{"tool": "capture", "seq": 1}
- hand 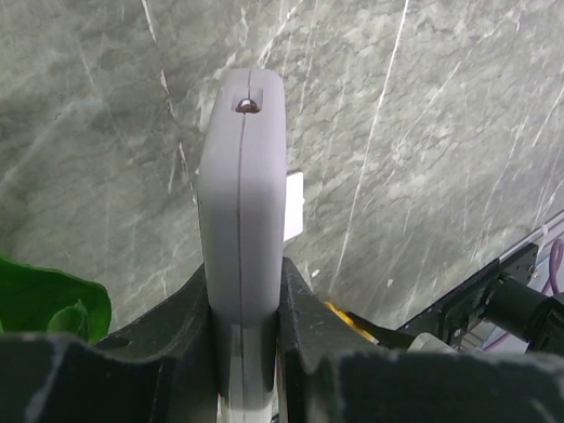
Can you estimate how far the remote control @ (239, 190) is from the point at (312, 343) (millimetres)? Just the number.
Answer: 31
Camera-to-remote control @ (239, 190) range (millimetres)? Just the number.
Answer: 78
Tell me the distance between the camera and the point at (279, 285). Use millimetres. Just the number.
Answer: 97
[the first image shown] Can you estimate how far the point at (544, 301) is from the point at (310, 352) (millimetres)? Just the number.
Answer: 523
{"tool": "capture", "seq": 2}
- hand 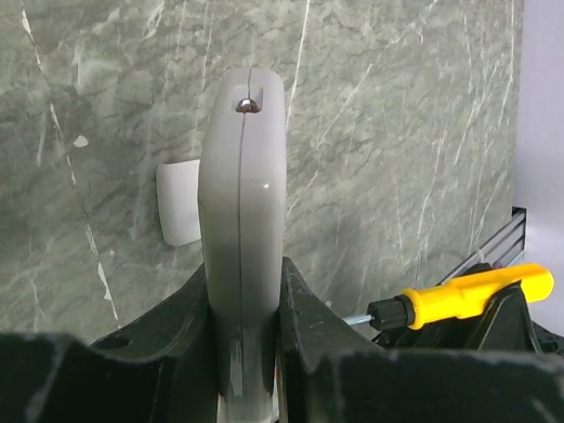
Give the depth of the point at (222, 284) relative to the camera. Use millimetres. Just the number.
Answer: 89
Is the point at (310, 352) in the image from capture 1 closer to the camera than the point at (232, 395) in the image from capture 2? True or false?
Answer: true
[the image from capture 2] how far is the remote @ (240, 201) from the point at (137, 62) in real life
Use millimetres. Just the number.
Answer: 177
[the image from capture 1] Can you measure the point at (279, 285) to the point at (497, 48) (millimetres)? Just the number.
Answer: 382
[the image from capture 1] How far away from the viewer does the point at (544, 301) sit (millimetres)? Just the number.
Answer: 492
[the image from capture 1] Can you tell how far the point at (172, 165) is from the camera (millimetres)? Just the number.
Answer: 241
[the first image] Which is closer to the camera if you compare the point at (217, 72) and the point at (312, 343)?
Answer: point at (312, 343)
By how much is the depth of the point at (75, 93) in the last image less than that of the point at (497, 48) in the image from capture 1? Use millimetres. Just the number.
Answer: 180
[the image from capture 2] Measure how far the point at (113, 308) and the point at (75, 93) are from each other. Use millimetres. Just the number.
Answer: 117
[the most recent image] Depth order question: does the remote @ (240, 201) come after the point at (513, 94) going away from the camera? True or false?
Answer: false
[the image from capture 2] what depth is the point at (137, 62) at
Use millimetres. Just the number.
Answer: 221
